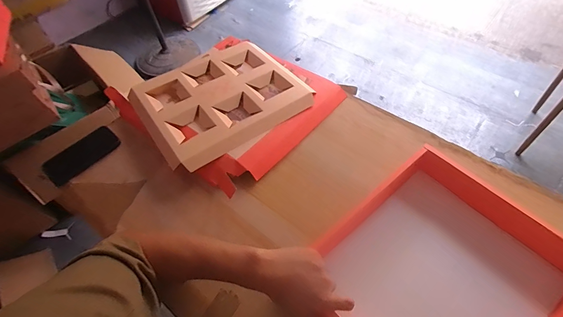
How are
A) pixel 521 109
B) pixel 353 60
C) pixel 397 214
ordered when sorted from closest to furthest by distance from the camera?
pixel 397 214
pixel 521 109
pixel 353 60

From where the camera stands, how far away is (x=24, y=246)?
144.3 centimetres

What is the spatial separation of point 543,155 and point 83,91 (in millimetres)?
2301

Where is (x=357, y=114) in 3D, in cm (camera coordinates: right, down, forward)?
(18.1, -10.3, 75.2)

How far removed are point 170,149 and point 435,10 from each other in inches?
97.75

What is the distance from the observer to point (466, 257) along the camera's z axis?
24.81 inches

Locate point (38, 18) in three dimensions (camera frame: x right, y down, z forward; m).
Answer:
(-1.404, -0.805, 1.834)

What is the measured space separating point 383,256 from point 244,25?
218.3cm

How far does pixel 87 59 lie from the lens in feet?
4.931

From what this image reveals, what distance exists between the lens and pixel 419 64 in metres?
2.032

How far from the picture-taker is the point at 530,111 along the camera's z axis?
5.734 ft

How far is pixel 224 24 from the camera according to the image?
241.4 cm

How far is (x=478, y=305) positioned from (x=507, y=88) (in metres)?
1.746

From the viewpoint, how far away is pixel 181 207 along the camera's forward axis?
0.651 metres

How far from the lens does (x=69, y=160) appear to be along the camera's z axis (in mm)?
708

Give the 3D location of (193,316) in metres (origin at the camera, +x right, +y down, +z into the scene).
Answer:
(-0.145, 0.259, 0.523)

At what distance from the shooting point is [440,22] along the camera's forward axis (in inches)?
91.63

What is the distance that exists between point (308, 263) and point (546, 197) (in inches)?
19.41

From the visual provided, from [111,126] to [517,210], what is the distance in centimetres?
88.5

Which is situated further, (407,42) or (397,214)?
(407,42)

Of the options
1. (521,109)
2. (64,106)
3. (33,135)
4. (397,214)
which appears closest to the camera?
(397,214)

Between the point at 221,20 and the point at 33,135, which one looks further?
the point at 221,20

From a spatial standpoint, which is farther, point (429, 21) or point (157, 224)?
point (429, 21)
